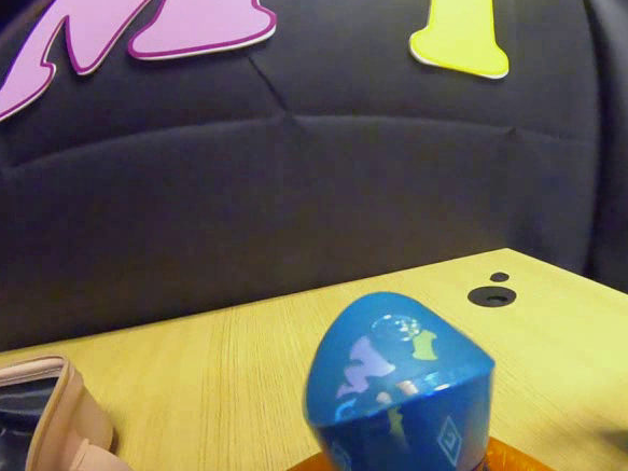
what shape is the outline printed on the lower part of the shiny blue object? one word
Diamond
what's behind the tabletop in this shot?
A dark padded-looking panel with colourful cutout shapes is behind it.
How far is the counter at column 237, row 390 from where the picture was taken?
approx. 24.7 cm
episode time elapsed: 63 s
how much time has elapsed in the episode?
63 s
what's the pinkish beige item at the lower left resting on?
It's resting on the light wooden table.
